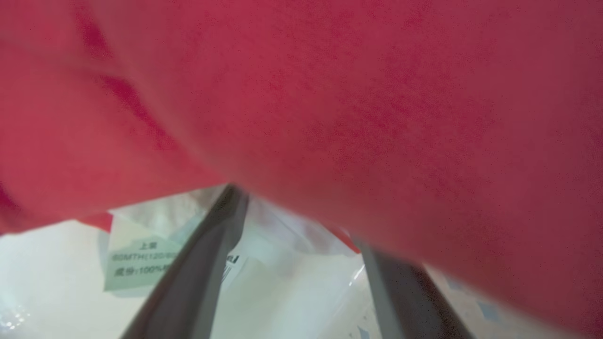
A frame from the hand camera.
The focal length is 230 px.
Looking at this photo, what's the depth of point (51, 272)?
It's roughly 12 centimeters from the lens.
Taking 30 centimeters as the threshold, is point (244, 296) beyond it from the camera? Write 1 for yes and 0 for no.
0
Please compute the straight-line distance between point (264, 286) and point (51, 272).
About 12 centimeters.
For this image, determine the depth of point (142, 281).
The depth is 12 centimeters.
